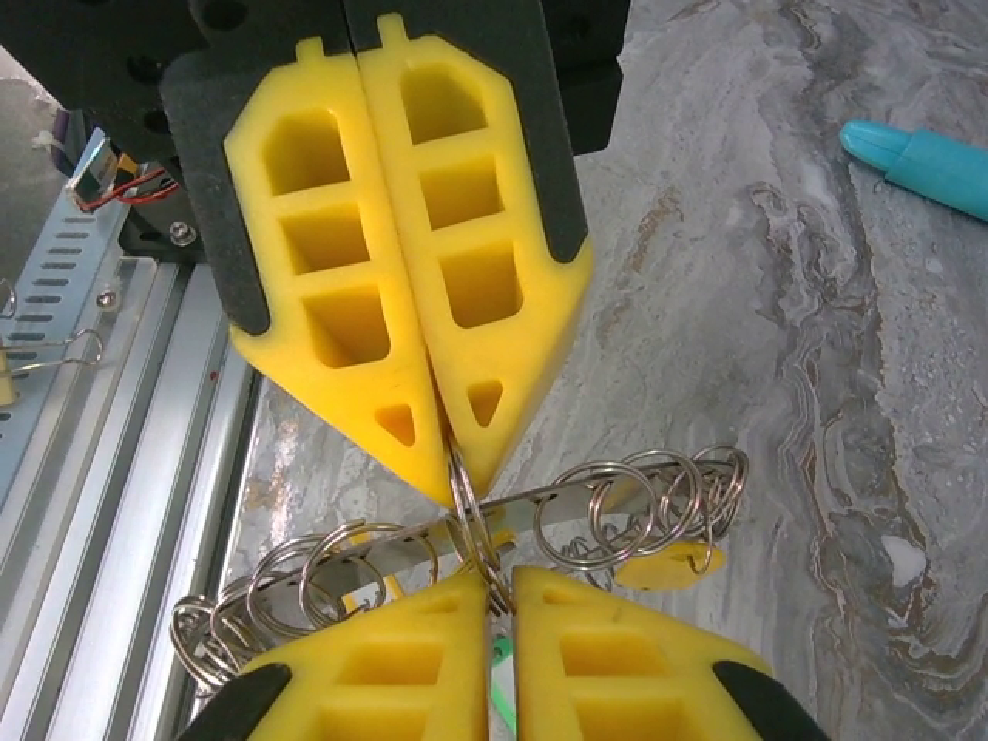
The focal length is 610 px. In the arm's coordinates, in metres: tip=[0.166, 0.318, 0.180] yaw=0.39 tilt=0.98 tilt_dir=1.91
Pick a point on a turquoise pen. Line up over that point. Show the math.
Turquoise pen: at (942, 169)
Where the gripper would land: (473, 676)
Error right in the image: about 0.267 m
Error up in the image: about 0.256 m
Image right, in the arm's axes = (cos(yaw), sin(yaw)) = (cos(0.39), sin(0.39)) = (0.925, 0.380)
Image up, in the arm's axes = (-sin(yaw), cos(yaw)) = (-0.380, 0.925)
Move = error right * image right + error up * image up = 0.267 * (0.925, 0.380) + 0.256 * (-0.380, 0.925) = (0.150, 0.338) m
Goal = tip + move = (0.166, 0.318) + (0.150, 0.338) = (0.316, 0.656) m
Distance to move = sqrt(0.150^2 + 0.338^2) = 0.370 m
Lined up already (within 0.02 m)? 0.370 >= 0.02, so no
